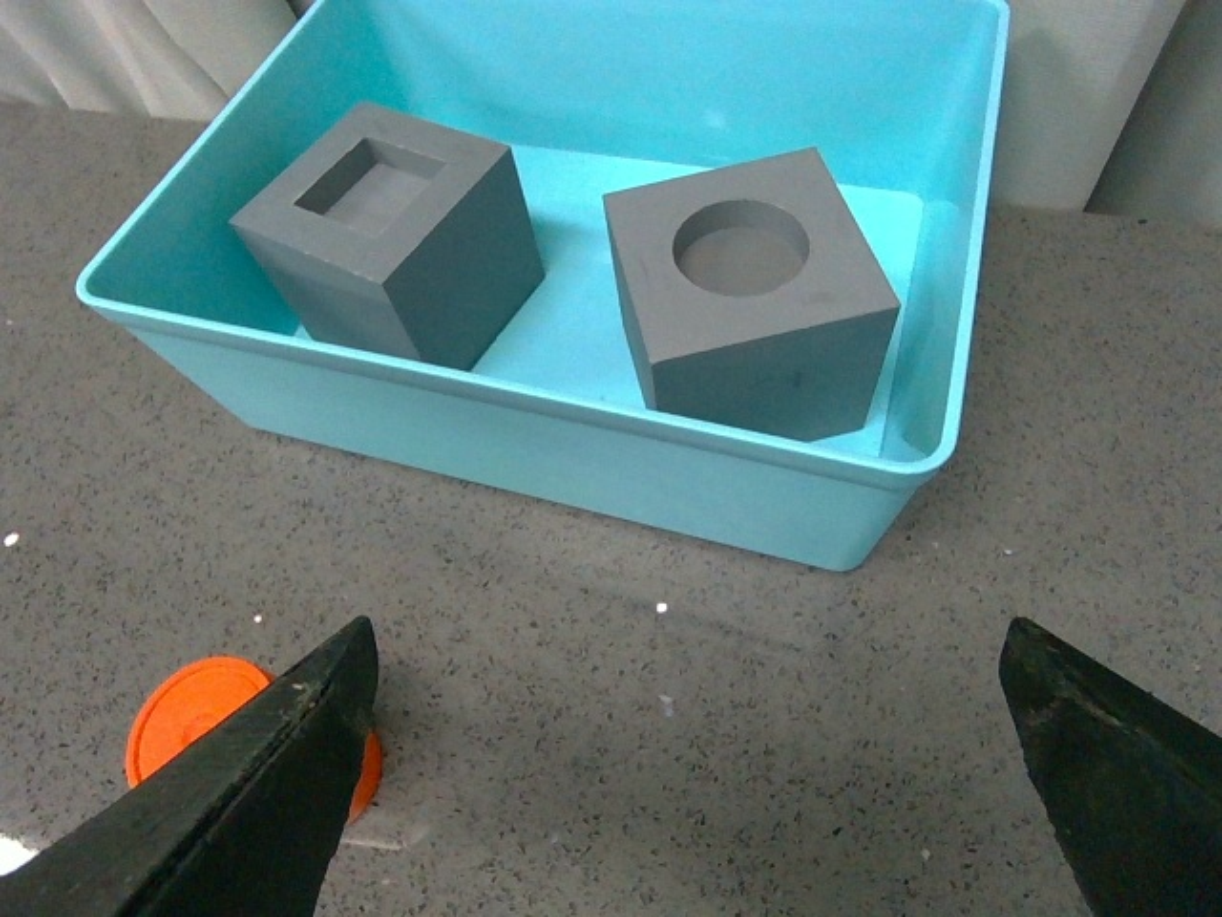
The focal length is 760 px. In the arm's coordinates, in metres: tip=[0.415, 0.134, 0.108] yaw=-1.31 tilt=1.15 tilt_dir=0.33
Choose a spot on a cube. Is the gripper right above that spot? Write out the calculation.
Cube: pixel (392, 234)
Spot straight below the gripper: (701, 860)
Gap right in the picture: about -0.112 m
Gap up in the picture: about 0.215 m
Picture right, in the arm's axes = (cos(yaw), sin(yaw)) = (cos(-1.31), sin(-1.31)) = (0.258, -0.966)
Picture up, in the arm's axes = (-sin(yaw), cos(yaw)) = (0.966, 0.258)
Move = gap right * picture right + gap up * picture up = -0.112 * (0.258, -0.966) + 0.215 * (0.966, 0.258) = (0.179, 0.164) m
Goal = tip + move = (0.415, 0.134) + (0.179, 0.164) = (0.594, 0.298) m
Distance to move = sqrt(0.179^2 + 0.164^2) = 0.243 m
Lined up (within 0.02 m)? 0.243 >= 0.02, so no
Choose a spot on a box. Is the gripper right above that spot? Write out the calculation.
Box: pixel (608, 96)
Spot straight below the gripper: (701, 860)
Gap right in the picture: about -0.029 m
Gap up in the picture: about 0.359 m
Picture right, in the arm's axes = (cos(yaw), sin(yaw)) = (cos(-1.31), sin(-1.31)) = (0.258, -0.966)
Picture up, in the arm's axes = (-sin(yaw), cos(yaw)) = (0.966, 0.258)
Move = gap right * picture right + gap up * picture up = -0.029 * (0.258, -0.966) + 0.359 * (0.966, 0.258) = (0.339, 0.121) m
Goal = tip + move = (0.415, 0.134) + (0.339, 0.121) = (0.754, 0.255) m
Distance to move = sqrt(0.339^2 + 0.121^2) = 0.360 m
Lined up (within 0.02 m)? 0.360 >= 0.02, so no
